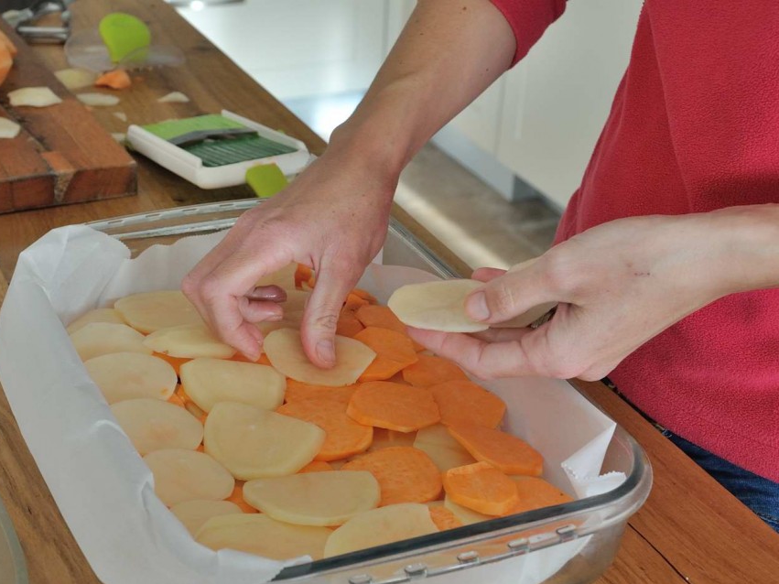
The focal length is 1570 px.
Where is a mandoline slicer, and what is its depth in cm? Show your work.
Pixel: (218, 147)
Edges: (127, 140), (309, 155)
Size in the image = √((309 − 127)² + (155 − 140)²) = 183 px
True size ≈ 15.9 cm
Distance from the camera = focal length × true size ÷ size in the image = 1570 × 15.9 ÷ 183 = 136.4 cm
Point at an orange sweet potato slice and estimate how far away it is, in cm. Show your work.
Pixel: (400, 474)
Edges: (350, 461), (442, 487)
Size in the image = √((442 − 350)² + (487 − 461)²) = 96 px
True size ≈ 6.0 cm
Distance from the camera = focal length × true size ÷ size in the image = 1570 × 6.0 ÷ 96 = 98.1 cm
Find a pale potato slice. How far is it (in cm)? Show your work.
Pixel: (314, 496)
Edges: (244, 499), (379, 494)
Size in the image = √((379 − 244)² + (499 − 494)²) = 135 px
True size ≈ 8.1 cm
Distance from the camera = focal length × true size ÷ size in the image = 1570 × 8.1 ÷ 135 = 94.2 cm
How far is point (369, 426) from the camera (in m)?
1.019
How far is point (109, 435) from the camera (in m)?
0.924
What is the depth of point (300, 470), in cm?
98.1
